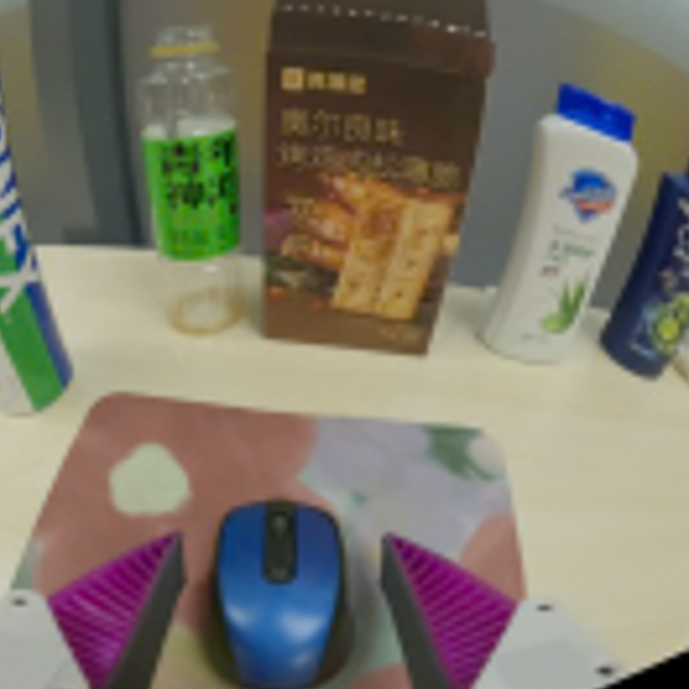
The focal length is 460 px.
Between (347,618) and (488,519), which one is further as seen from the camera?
(488,519)

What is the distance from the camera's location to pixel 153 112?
0.224 metres

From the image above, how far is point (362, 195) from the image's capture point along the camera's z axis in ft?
0.822

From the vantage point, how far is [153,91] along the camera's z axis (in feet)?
0.712

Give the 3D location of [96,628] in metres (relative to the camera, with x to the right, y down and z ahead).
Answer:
(-0.058, 0.070, 0.083)

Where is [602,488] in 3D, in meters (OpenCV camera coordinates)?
(0.170, 0.088, 0.249)

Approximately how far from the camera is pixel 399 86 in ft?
0.684

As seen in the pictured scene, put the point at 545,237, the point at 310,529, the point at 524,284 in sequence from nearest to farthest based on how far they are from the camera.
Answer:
the point at 310,529 → the point at 545,237 → the point at 524,284

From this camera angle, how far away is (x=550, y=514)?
23.3 centimetres

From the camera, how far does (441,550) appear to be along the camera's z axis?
8.24 inches

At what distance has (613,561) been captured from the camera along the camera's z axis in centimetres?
20.8

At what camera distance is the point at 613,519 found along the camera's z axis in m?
0.231

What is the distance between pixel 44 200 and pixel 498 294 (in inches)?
21.06

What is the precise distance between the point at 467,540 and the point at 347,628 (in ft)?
0.284

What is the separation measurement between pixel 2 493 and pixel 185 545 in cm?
11.8

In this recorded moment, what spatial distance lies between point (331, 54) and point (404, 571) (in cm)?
23.1

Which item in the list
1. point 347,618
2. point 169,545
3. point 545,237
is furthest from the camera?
point 545,237

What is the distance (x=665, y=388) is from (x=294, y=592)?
36.7 centimetres

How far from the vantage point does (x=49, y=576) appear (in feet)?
0.542

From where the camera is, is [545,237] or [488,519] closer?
[488,519]

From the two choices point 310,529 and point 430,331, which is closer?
point 310,529

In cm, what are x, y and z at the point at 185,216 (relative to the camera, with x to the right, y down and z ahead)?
(-9.6, -8.0, 26.3)

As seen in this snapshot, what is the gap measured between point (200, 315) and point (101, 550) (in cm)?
17.4
